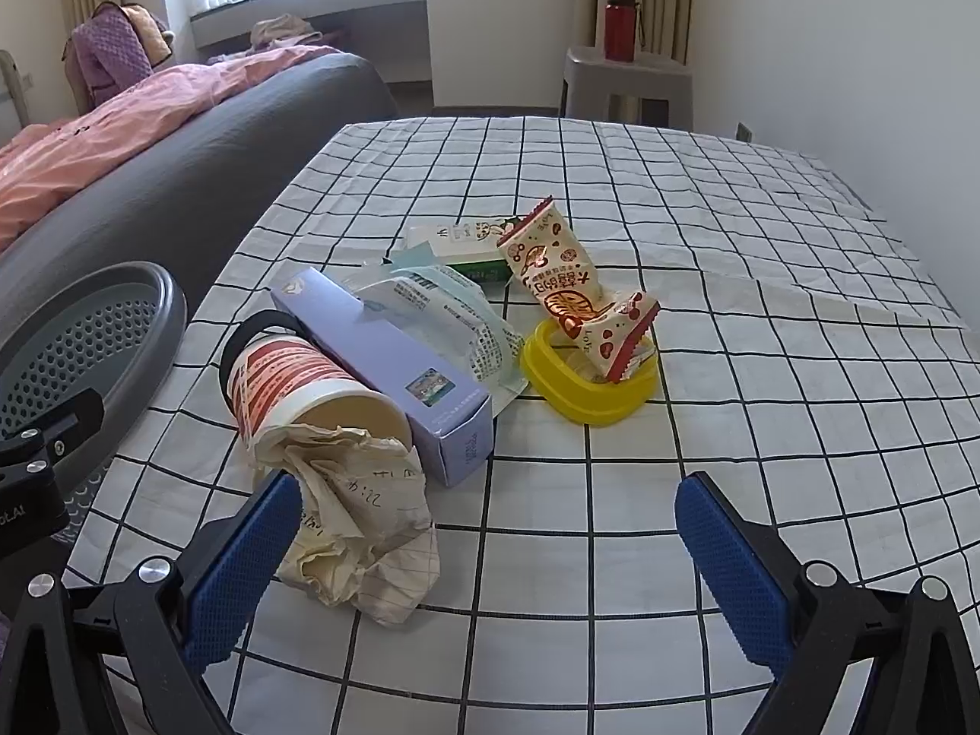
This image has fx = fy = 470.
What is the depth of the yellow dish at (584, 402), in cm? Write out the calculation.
True size: about 7.1 cm
Edge pixels: (521, 355), (646, 401)
Size in pixels = sqrt((646 - 521)^2 + (401 - 355)^2) = 133 px
Distance = focal length * true size / size in pixels = 470 * 7.1 / 133 = 25.1 cm
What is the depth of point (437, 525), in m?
0.195
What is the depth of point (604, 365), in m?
0.220
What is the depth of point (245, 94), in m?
0.745
